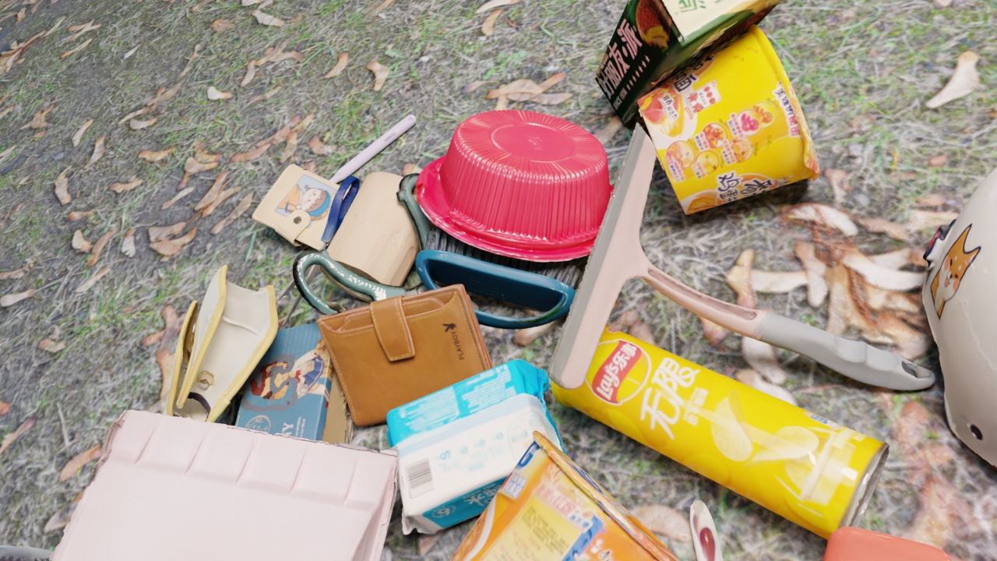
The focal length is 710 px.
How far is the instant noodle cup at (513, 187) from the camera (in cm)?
63.4
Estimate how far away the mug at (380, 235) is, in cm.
69.5
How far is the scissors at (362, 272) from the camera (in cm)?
64.6
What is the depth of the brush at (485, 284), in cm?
61.2
